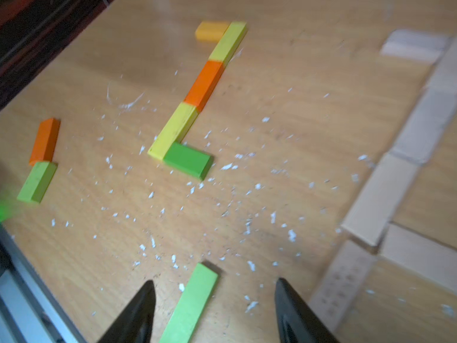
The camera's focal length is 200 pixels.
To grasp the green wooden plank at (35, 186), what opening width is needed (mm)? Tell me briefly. The width across the green wooden plank at (35, 186) works out to 34 mm.
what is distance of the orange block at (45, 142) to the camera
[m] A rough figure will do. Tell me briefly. In this image, the depth of the orange block at (45, 142) is roughly 0.34 m.
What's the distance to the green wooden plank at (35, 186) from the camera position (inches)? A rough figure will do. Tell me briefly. The camera is separated from the green wooden plank at (35, 186) by 12 in.
